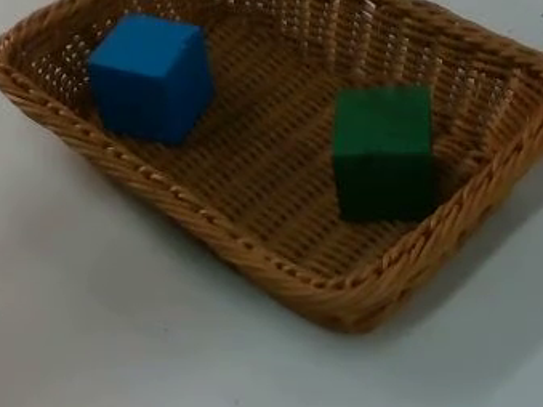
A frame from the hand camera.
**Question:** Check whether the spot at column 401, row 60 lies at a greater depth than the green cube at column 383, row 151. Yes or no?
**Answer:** Yes

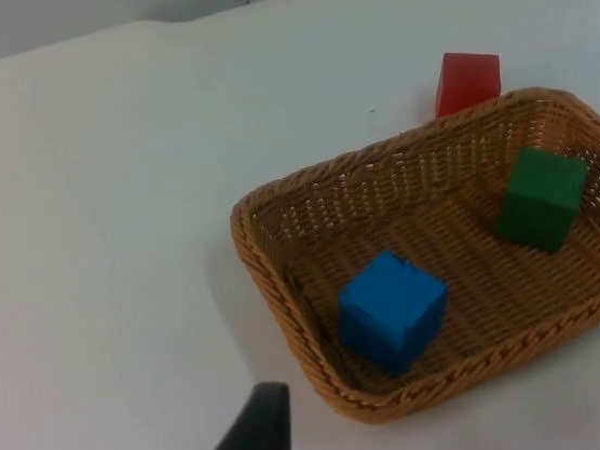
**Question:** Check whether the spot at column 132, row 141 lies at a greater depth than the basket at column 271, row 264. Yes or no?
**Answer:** Yes

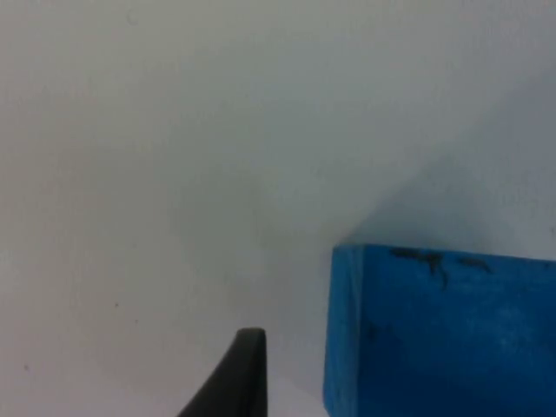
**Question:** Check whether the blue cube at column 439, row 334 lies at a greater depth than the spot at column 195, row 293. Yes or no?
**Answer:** No

